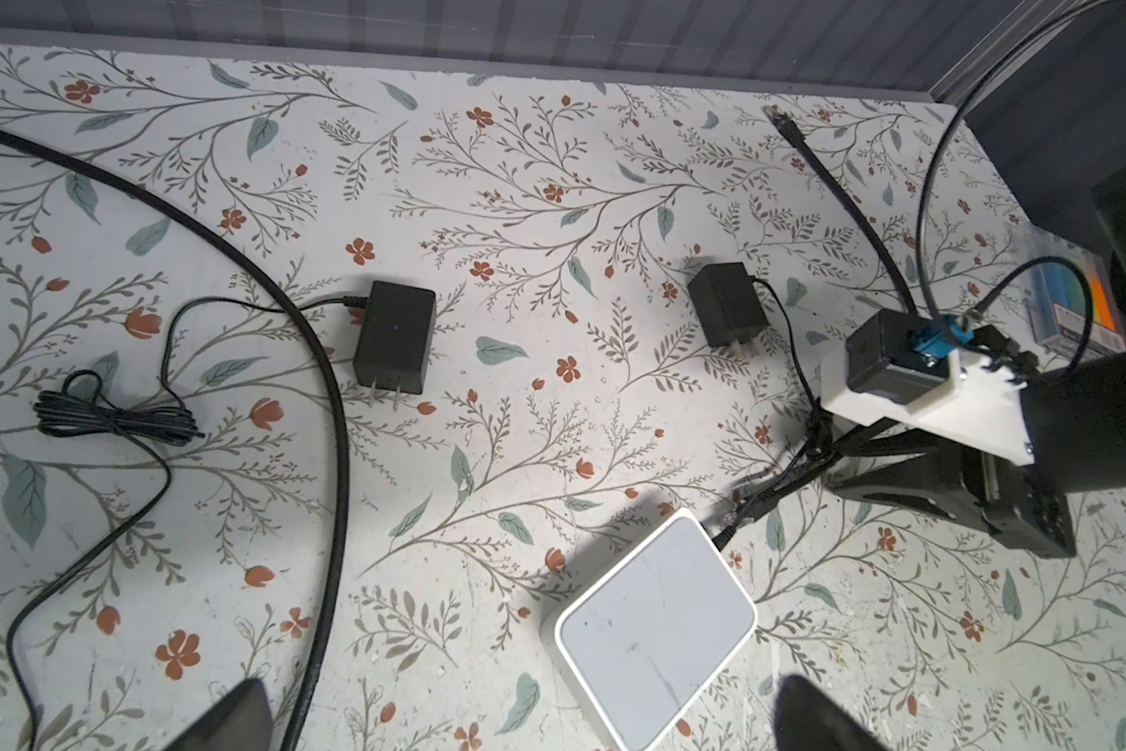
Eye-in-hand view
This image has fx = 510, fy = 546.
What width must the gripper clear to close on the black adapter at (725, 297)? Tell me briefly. Probably around 1.7 in.
